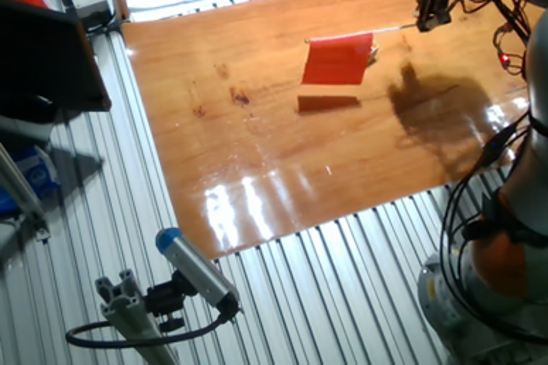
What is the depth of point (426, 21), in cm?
133.2
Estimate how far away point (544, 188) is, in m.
0.896
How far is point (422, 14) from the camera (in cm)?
135.3
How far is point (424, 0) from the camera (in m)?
1.315
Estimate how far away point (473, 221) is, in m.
1.010
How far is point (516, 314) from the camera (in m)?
1.129
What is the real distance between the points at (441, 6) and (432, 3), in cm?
2.5
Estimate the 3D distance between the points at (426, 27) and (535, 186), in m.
0.528
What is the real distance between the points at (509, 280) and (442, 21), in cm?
53.0
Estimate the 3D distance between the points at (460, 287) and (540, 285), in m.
0.227
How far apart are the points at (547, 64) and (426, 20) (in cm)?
56.9
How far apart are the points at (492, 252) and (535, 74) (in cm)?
30.3
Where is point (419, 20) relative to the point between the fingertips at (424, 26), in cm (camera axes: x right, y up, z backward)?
-1.1, 1.1, 1.0
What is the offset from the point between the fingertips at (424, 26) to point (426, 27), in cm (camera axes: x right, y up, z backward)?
0.0, -0.7, 2.9
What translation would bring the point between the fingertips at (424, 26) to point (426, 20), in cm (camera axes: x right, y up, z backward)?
-0.4, 0.5, 5.0
